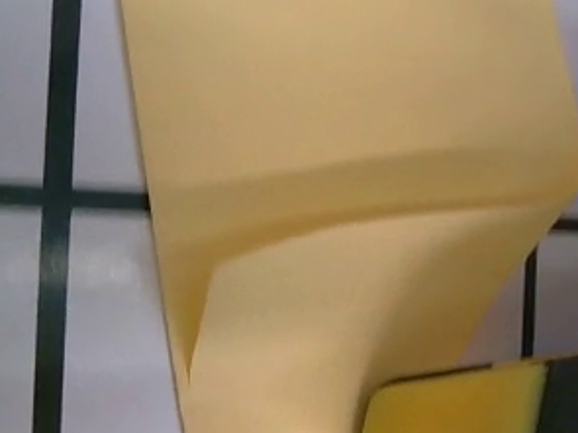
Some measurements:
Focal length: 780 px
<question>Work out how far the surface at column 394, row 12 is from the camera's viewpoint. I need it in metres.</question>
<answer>0.148 m.</answer>
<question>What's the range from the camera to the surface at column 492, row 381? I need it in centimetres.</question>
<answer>11.8 cm.</answer>
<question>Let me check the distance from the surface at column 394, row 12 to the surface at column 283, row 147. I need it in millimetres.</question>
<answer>approx 36 mm</answer>
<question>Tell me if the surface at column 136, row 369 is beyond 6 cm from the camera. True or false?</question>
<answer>True</answer>
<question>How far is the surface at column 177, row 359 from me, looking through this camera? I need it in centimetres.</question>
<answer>Roughly 12.7 cm.</answer>
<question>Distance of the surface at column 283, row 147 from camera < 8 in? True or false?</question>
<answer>True</answer>
